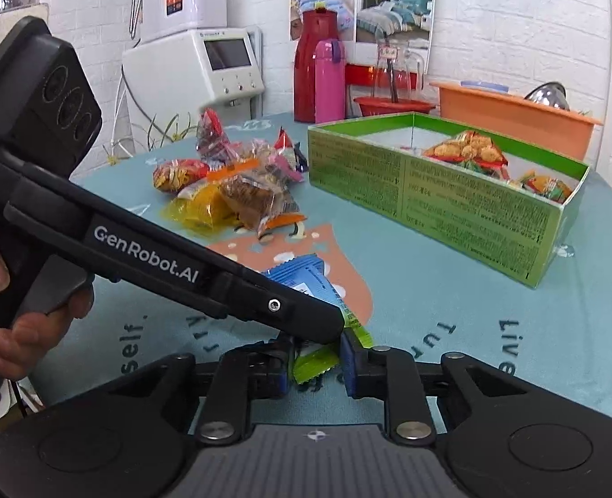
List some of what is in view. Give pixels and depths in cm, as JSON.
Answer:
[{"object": "green cardboard box", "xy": [451, 210], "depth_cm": 25.1}, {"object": "white appliance", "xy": [208, 71], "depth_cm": 76.1}, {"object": "orange tub", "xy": [519, 116], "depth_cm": 42.3}, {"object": "pink bottle", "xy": [329, 80], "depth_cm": 62.8}, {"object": "red basin", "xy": [392, 104], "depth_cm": 61.6}]

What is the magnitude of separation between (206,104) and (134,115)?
36.8cm

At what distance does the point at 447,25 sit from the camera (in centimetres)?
60.6

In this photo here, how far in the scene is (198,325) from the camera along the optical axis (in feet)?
0.65

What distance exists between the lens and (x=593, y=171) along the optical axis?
51.4 centimetres

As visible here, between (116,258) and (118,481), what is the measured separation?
52 mm

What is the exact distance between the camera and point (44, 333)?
101 mm

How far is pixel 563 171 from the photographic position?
311mm

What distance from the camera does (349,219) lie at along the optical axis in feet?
1.03

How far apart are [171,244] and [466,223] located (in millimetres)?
229

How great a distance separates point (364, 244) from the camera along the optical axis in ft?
0.91

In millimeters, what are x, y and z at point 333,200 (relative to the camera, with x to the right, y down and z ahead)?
(29, -52, 356)

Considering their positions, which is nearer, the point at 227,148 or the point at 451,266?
the point at 451,266

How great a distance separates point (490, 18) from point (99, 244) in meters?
0.84

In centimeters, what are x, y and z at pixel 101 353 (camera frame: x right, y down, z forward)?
(-12.9, 6.5, 17.6)

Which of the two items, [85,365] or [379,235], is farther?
[379,235]

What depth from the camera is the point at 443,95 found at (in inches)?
19.94

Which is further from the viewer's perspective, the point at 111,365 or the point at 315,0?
the point at 315,0
